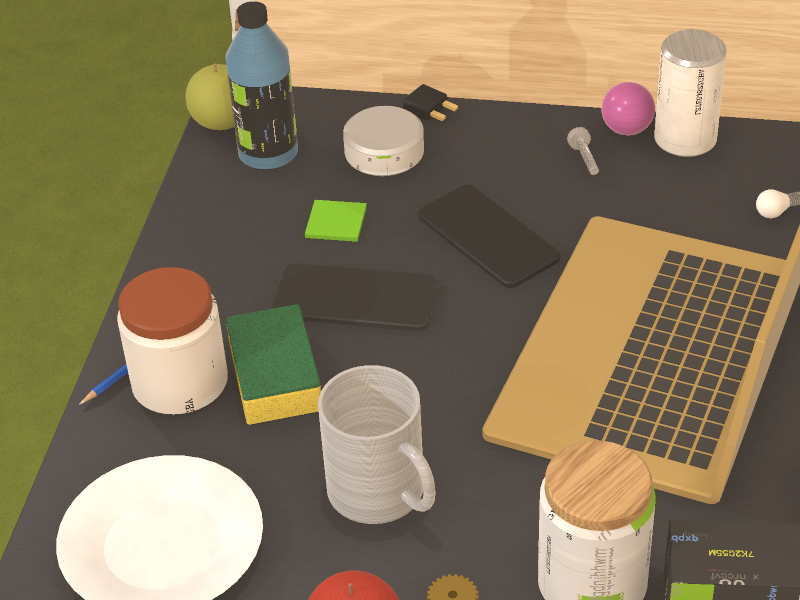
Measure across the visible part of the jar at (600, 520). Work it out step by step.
Actual size ≈ 8.7 cm
Edges: (539, 519), (652, 522)
Size in the image = √((652 − 539)² + (522 − 519)²) = 113 px
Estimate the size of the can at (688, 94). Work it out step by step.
Actual size ≈ 13.4 cm
Edges: (683, 156), (695, 29)
Size in the image = √((695 − 683)² + (156 − 29)²) = 128 px
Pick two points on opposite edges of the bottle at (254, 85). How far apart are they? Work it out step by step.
Actual size ≈ 6.4 cm
Edges: (229, 88), (290, 81)
Size in the image = √((290 − 229)² + (88 − 81)²) = 61 px
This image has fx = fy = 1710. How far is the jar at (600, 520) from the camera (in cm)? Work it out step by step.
Distance = focal length × actual size / size in the image = 1710 × 8.7 / 113 = 131.7 cm
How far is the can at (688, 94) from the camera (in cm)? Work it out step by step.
Distance = focal length × actual size / size in the image = 1710 × 13.4 / 128 = 179.0 cm
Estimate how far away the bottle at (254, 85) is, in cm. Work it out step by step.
Distance = focal length × actual size / size in the image = 1710 × 6.4 / 61 = 179.4 cm
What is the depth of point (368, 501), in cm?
144.2
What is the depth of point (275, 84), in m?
1.754
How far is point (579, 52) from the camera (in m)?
2.141
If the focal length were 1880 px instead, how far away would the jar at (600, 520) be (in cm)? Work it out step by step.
Distance = focal length × actual size / size in the image = 1880 × 8.7 / 113 = 144.7 cm
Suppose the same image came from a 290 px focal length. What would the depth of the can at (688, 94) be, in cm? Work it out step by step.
Distance = focal length × actual size / size in the image = 290 × 13.4 / 128 = 30.4 cm
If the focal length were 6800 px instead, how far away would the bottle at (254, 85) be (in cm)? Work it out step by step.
Distance = focal length × actual size / size in the image = 6800 × 6.4 / 61 = 713.4 cm
